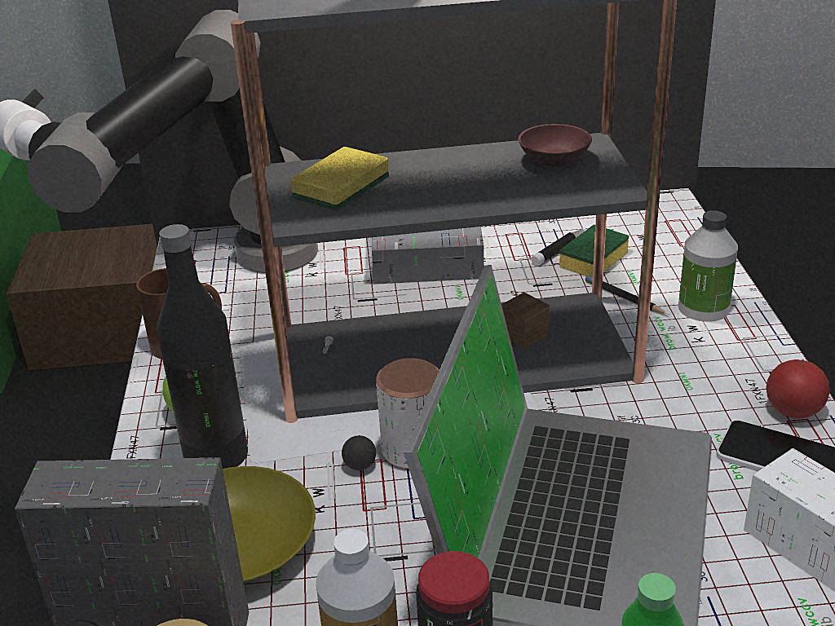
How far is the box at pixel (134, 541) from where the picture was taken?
940 millimetres.
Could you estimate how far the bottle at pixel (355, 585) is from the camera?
That's 933 millimetres.
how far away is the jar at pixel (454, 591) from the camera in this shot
Maybe 933 millimetres.
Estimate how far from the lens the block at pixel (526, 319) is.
It's 1394 millimetres away.
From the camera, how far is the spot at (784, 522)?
1089 millimetres or so.
